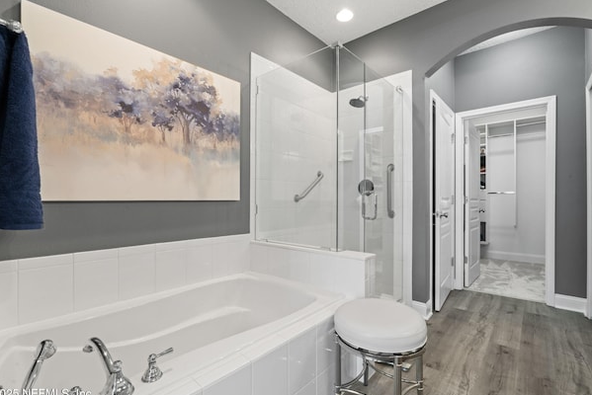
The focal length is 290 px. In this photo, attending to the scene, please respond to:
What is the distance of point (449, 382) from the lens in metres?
1.70

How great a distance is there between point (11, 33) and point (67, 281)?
1103 millimetres

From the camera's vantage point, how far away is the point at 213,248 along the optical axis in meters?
2.10

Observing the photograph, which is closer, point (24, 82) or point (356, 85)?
point (24, 82)

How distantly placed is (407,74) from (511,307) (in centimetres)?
253

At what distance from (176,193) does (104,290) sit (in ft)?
2.20

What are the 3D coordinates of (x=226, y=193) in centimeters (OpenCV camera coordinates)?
(-52, -3, 218)

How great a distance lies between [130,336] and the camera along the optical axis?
5.13 ft

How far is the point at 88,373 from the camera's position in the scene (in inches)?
52.1

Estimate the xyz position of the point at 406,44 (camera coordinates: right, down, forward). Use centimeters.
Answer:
(105, -144, 274)

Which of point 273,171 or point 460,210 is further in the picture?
point 460,210

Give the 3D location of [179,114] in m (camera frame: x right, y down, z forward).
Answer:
(-0.75, -0.54, 1.88)

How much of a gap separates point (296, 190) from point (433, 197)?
1.31m

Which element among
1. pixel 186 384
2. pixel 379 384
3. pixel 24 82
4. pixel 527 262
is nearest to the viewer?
pixel 186 384

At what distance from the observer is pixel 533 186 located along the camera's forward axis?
186 inches

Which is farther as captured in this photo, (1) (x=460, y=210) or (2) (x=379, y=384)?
(1) (x=460, y=210)

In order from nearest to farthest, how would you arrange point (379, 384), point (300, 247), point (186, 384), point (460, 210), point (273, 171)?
point (186, 384) < point (379, 384) < point (300, 247) < point (273, 171) < point (460, 210)

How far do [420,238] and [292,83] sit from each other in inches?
72.7

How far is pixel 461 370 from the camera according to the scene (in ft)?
5.95

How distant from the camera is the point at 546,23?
6.87 ft

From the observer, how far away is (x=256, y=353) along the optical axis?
1.10 m

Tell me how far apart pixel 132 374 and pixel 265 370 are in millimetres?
816

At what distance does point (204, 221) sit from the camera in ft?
6.75
